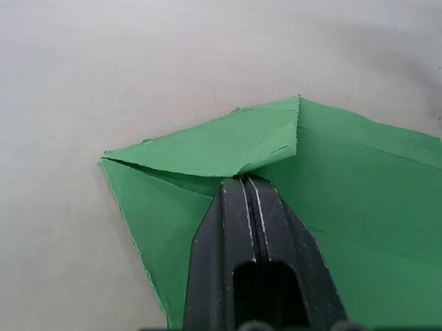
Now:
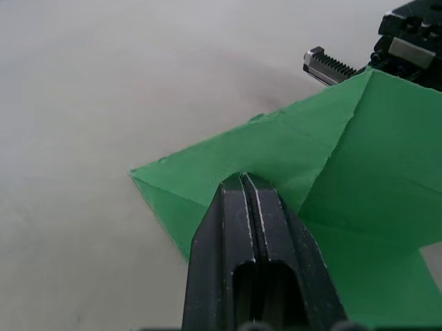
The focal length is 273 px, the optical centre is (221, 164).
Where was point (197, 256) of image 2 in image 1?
on the gripper
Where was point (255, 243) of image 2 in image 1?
on the gripper
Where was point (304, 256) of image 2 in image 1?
on the gripper
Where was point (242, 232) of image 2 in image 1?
on the gripper
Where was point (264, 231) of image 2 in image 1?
on the gripper
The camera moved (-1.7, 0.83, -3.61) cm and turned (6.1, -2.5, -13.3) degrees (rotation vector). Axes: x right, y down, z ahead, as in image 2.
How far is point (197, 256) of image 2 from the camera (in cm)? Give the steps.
Same point in image 1: it moves with the camera, so can't triangulate
Estimated depth: about 6.2 cm
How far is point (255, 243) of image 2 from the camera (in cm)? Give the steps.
Same point in image 1: it moves with the camera, so can't triangulate
Estimated depth: about 6.2 cm
